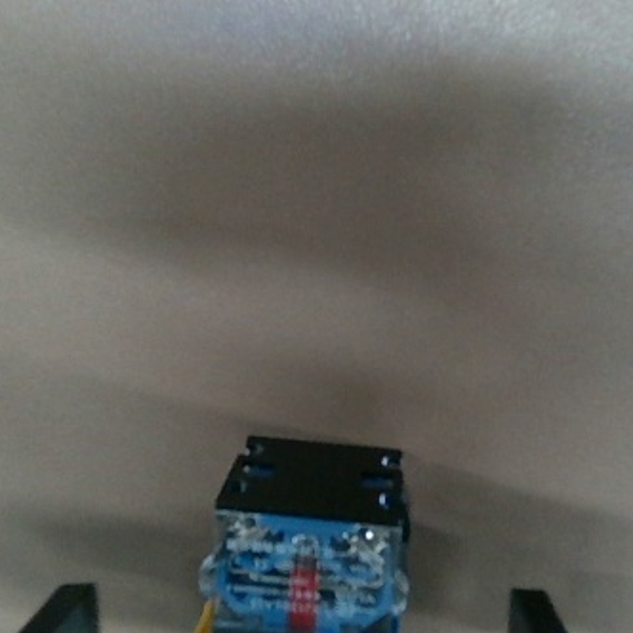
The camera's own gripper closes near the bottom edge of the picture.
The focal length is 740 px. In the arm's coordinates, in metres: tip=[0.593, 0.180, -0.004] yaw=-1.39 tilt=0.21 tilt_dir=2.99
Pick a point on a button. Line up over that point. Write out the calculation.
Button: at (306, 576)
Going straight down, the gripper lands at: (310, 609)
Gap right in the image ≈ 0.003 m
Gap up in the image ≈ 0.028 m
Image right, in the arm's axes = (cos(yaw), sin(yaw)) = (cos(-1.39), sin(-1.39)) = (0.180, -0.984)
Image up, in the arm's axes = (-sin(yaw), cos(yaw)) = (0.984, 0.180)
Move = gap right × image right + gap up × image up = 0.003 × (0.180, -0.984) + 0.028 × (0.984, 0.180) = (0.028, 0.002) m
New position = tip + move = (0.593, 0.180) + (0.028, 0.002) = (0.621, 0.182) m
Length of the move = √(0.028² + 0.002²) = 0.028 m
Lined up already (within 0.02 m)? 0.028 ≥ 0.02, so no
